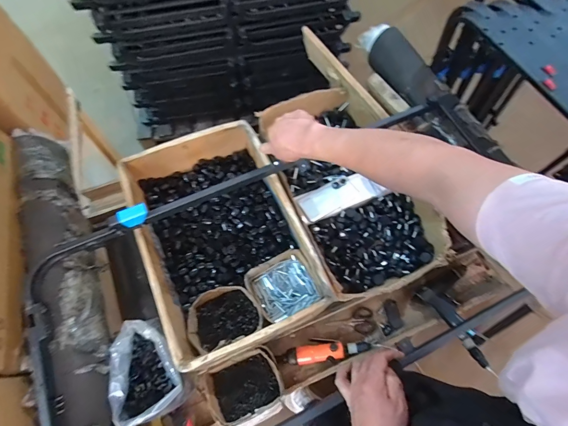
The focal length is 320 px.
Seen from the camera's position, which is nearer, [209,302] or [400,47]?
[209,302]

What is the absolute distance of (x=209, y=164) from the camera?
91.0 centimetres

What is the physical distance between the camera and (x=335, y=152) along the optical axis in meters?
0.51

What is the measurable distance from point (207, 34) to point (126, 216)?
100.9 cm

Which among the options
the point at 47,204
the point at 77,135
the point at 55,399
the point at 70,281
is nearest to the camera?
the point at 55,399

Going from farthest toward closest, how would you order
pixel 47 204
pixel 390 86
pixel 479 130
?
pixel 390 86
pixel 479 130
pixel 47 204

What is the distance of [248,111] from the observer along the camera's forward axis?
1.66 meters

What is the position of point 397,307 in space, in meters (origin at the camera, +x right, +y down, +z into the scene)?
(0.310, 0.259, 0.867)

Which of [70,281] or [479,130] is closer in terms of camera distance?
[70,281]

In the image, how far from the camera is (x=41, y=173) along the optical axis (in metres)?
0.76

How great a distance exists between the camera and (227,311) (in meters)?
0.77

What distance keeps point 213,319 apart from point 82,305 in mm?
281

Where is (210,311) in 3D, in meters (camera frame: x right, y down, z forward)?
(-0.182, 0.242, 0.784)

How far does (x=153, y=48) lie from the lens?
4.490 ft

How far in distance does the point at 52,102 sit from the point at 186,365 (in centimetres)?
91.0

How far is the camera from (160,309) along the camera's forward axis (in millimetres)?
649

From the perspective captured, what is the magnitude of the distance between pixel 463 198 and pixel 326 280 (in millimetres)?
372

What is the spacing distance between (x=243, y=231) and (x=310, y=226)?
0.18 meters

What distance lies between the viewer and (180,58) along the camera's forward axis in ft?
4.71

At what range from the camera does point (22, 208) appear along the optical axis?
0.72 metres

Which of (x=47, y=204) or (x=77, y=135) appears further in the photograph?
(x=77, y=135)

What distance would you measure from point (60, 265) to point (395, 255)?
780 millimetres

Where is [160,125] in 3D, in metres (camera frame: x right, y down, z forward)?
(-0.664, -0.472, 1.710)
